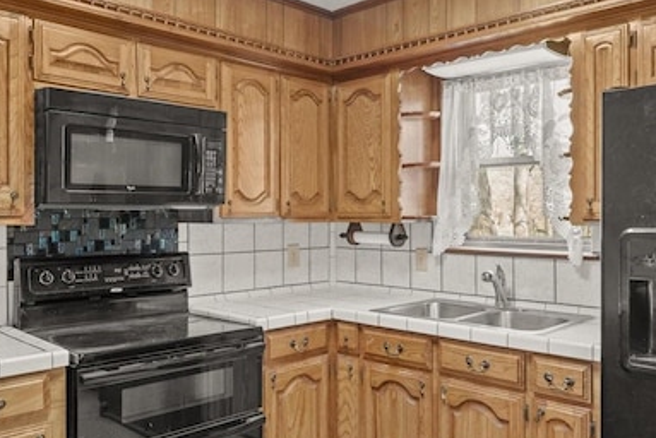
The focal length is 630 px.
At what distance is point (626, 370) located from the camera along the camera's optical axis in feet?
5.89

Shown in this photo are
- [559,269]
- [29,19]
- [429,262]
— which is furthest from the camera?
[429,262]

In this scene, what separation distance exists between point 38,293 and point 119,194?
501mm

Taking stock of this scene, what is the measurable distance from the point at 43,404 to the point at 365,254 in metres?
1.92

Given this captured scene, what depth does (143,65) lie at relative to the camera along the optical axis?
8.40ft

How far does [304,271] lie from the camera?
3500mm

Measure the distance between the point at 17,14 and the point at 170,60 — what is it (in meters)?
0.59

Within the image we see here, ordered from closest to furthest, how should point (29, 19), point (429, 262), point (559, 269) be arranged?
point (29, 19)
point (559, 269)
point (429, 262)

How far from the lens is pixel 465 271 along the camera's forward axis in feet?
9.93

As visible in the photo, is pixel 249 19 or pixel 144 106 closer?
pixel 144 106

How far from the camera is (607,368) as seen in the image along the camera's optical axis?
185cm

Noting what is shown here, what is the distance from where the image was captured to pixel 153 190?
2.44m

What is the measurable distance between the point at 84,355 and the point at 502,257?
1.81 meters

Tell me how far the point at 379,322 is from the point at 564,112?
1188 mm

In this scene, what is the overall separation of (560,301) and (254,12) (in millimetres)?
1898

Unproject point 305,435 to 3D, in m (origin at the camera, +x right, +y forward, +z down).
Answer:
(-0.10, 2.74, 0.95)

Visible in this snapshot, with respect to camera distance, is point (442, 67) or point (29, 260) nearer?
point (29, 260)

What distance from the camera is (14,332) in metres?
2.28

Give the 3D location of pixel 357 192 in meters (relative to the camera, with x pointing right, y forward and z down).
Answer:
(0.15, 3.14, -0.13)

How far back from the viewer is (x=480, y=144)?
298 centimetres

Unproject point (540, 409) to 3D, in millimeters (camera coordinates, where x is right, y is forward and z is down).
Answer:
(736, 2151, 661)

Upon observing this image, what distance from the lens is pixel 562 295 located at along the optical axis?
2655 mm

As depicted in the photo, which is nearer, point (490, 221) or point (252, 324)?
point (252, 324)
